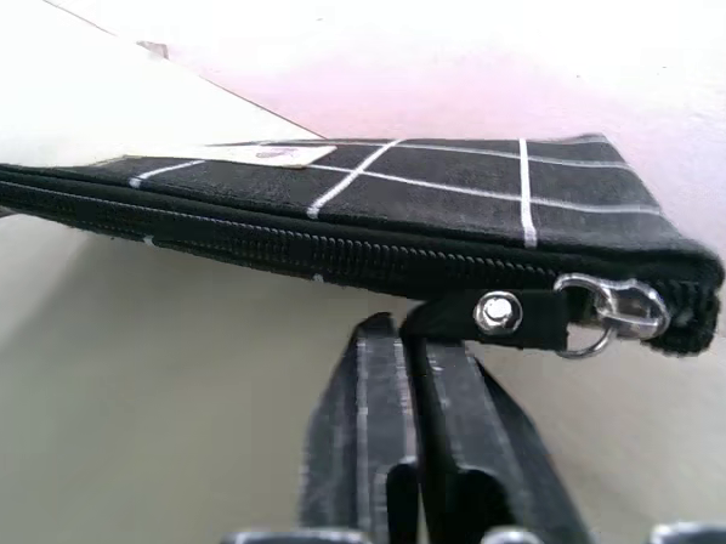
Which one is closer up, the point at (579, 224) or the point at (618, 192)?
the point at (579, 224)

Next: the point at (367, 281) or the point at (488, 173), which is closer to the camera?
the point at (367, 281)

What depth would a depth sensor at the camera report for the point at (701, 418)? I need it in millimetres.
~127 mm

